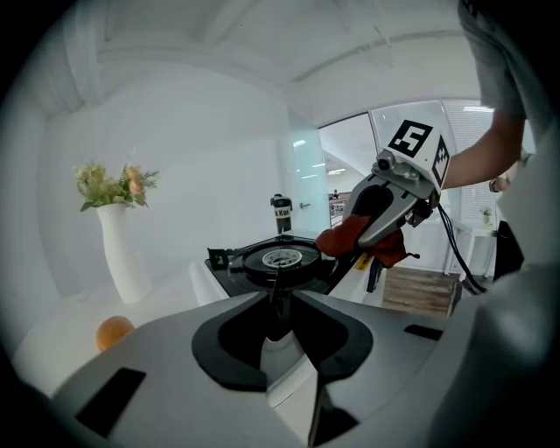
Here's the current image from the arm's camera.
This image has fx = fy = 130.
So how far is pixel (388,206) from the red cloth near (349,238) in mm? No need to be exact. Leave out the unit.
70
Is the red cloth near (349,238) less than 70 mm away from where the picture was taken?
no
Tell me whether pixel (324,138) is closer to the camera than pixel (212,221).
no
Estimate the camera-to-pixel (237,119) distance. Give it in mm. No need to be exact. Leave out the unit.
1015
